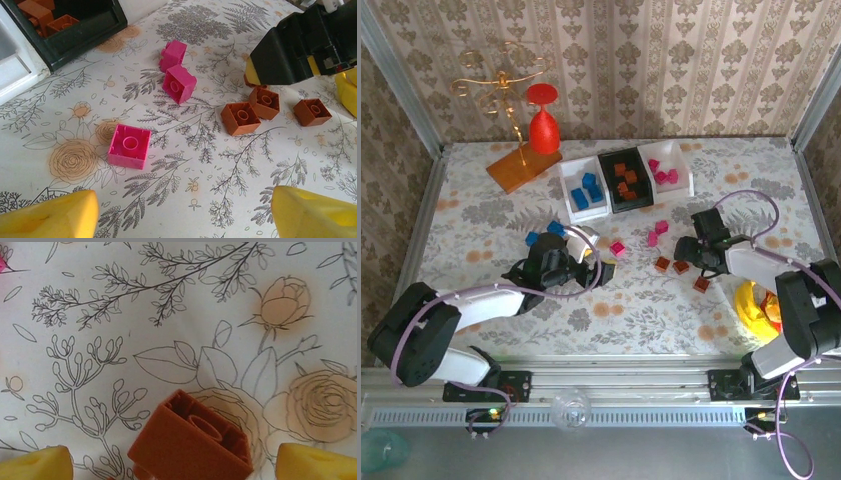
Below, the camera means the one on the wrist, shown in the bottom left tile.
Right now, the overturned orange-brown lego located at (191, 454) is 0.015 m from the gripper tips.
